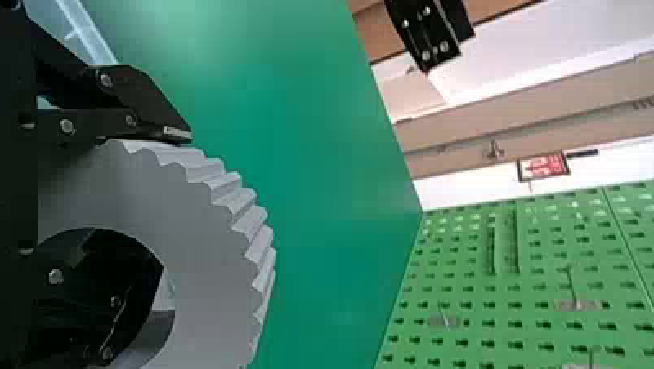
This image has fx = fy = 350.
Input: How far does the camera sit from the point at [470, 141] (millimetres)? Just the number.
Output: 1753
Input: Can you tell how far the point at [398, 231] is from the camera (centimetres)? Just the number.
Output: 98.2
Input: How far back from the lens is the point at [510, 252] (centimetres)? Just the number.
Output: 86.4
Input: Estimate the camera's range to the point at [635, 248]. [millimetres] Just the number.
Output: 725
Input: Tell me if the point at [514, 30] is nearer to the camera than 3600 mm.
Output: yes
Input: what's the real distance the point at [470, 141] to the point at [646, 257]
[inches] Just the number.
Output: 44.0
